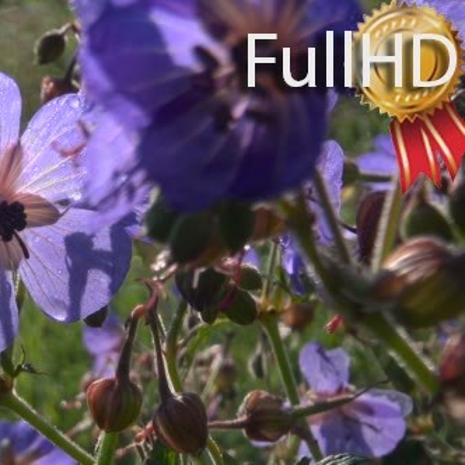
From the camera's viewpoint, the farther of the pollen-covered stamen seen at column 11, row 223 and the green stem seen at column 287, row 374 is the green stem.
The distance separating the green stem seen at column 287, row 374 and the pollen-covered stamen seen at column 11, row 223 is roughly 6.0 cm.
